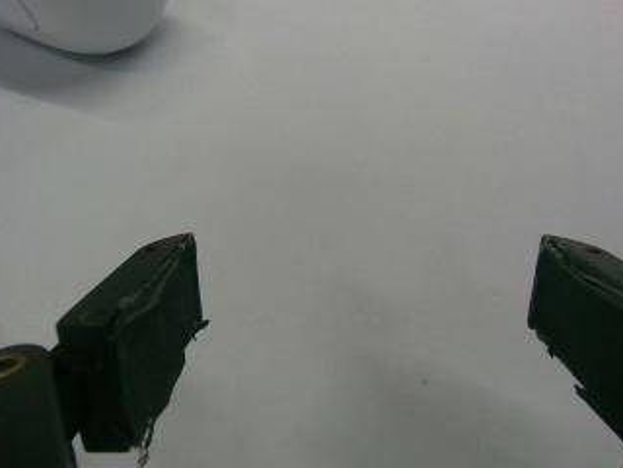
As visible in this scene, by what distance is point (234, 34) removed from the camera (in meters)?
0.251

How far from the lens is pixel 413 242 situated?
17.1cm

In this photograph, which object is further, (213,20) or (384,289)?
(213,20)

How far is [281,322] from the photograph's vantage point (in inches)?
5.96

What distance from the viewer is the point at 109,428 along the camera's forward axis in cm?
6.8

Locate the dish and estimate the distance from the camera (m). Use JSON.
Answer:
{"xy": [71, 20], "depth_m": 0.197}

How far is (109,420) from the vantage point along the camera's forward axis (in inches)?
2.67

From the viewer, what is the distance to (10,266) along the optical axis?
0.161 meters

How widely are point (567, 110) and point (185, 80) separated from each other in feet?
0.665

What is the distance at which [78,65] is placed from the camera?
0.230 m

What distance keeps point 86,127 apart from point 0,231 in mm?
61

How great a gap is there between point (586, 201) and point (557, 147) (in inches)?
1.33

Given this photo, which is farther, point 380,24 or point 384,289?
point 380,24

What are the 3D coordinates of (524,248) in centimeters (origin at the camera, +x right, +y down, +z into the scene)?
(8.8, 0.6, 17.0)

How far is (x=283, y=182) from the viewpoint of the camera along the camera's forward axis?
18.7 cm

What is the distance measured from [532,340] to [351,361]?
0.067 metres

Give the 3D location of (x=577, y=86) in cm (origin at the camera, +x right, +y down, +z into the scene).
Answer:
(14.9, -8.2, 22.9)

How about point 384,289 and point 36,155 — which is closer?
point 384,289
